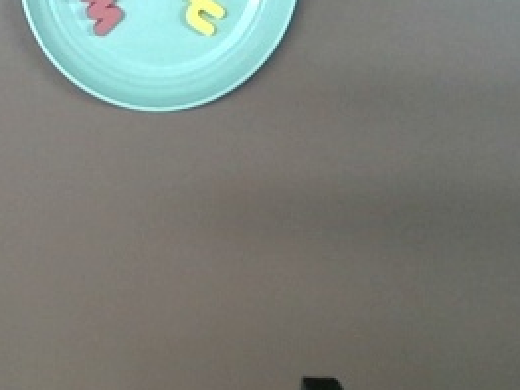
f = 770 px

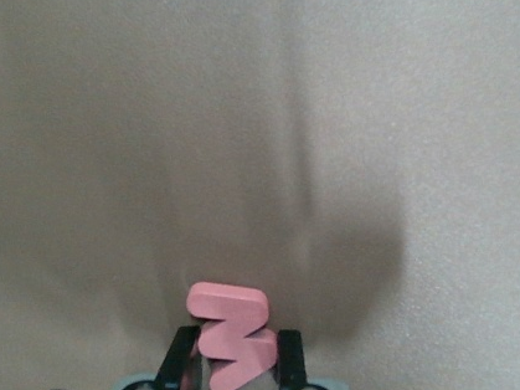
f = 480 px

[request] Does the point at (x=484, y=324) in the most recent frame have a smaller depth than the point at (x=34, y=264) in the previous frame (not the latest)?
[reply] yep
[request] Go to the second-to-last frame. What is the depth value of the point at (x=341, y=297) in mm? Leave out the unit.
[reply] 638
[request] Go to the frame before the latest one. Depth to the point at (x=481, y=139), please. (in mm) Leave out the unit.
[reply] 620
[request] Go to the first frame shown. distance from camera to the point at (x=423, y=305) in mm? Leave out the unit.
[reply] 649
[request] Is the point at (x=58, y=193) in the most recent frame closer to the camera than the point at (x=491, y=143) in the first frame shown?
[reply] yep
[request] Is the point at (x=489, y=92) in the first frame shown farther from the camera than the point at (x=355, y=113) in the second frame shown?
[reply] yep
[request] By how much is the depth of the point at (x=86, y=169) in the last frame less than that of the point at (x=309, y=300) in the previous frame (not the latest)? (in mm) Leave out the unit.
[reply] 482
